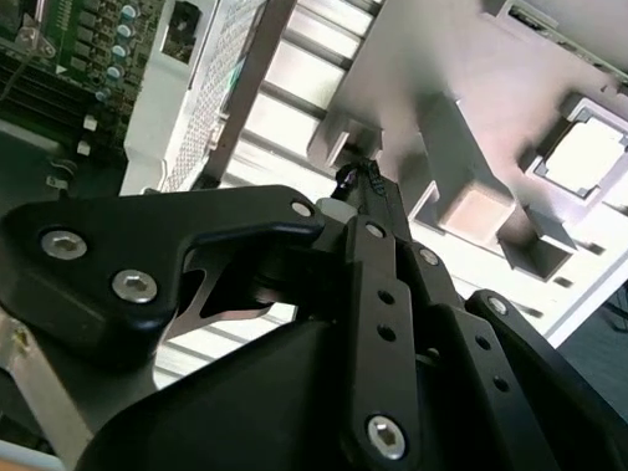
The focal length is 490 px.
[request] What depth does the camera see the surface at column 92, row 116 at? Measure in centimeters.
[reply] Roughly 33.5 cm
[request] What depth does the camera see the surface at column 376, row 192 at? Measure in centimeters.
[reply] Roughly 15.6 cm
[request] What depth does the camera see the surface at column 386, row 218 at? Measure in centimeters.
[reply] Roughly 14.1 cm
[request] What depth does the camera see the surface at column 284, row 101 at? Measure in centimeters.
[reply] Roughly 35.1 cm
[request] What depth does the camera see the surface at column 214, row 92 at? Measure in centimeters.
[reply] Roughly 24.7 cm
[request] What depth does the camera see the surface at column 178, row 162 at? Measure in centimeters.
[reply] Roughly 22.7 cm
